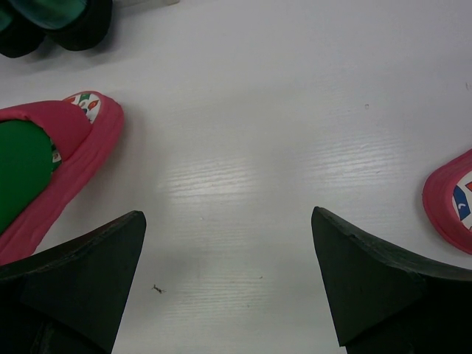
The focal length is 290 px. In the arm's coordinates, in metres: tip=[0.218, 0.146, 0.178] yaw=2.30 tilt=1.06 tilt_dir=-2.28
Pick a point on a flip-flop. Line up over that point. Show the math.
Flip-flop: pixel (82, 123)
Where the gripper would land: (267, 222)
Error right in the image ≈ -0.165 m
Error up in the image ≈ 0.094 m
Image right, in the arm's axes = (cos(yaw), sin(yaw)) = (cos(2.30), sin(2.30)) = (-0.666, 0.746)
Image up, in the arm's axes = (-sin(yaw), cos(yaw)) = (-0.746, -0.666)
Move = error right × image right + error up × image up = -0.165 × (-0.666, 0.746) + 0.094 × (-0.746, -0.666) = (0.040, -0.186) m
Goal = tip + move = (0.218, 0.146) + (0.040, -0.186) = (0.258, -0.040) m
Length of the move = √(0.040² + (-0.186)²) = 0.190 m
Lined up before the move (within 0.02 m)? 0.190 ≥ 0.02, so no
